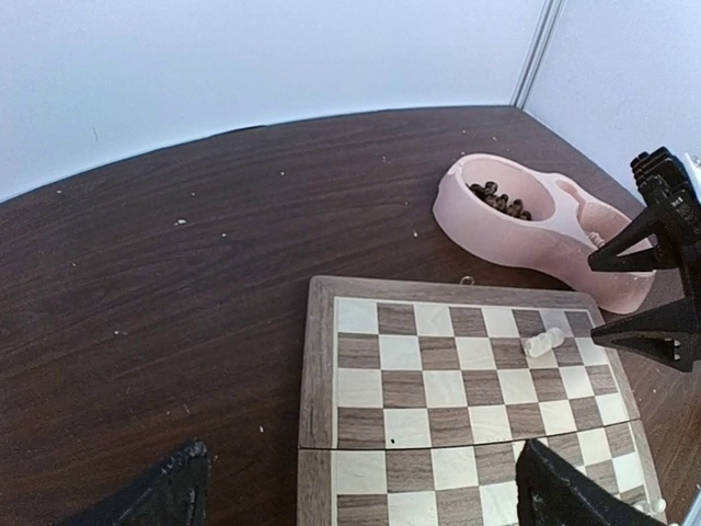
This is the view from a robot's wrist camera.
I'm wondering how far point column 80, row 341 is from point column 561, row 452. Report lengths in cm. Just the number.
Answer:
39.7
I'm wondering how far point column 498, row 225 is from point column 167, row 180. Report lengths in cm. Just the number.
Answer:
38.9
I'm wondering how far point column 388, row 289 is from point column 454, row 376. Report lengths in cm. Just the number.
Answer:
9.0
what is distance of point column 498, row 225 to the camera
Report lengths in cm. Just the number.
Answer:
35.8
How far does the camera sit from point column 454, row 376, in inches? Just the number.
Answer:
10.2
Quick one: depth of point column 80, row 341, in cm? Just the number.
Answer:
25.1
